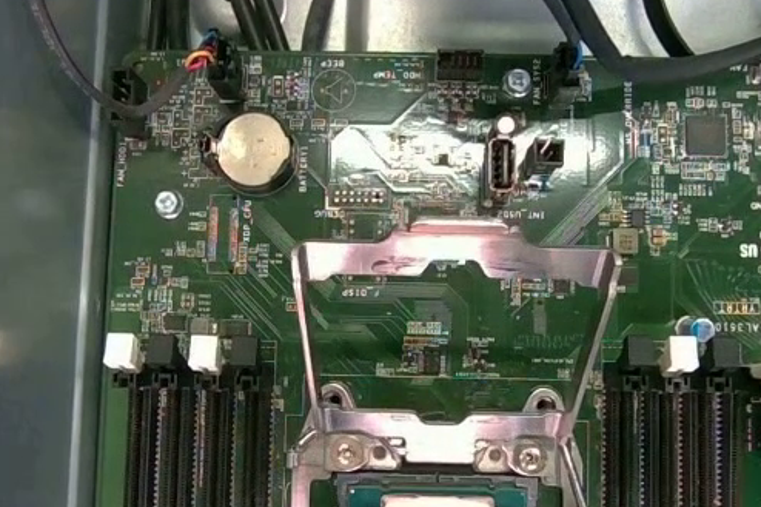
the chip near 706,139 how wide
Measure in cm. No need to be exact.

1 centimeter, roughly.

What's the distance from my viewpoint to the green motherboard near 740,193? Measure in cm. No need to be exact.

I'd say 16 centimeters.

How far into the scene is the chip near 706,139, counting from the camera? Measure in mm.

It's 166 millimeters away.

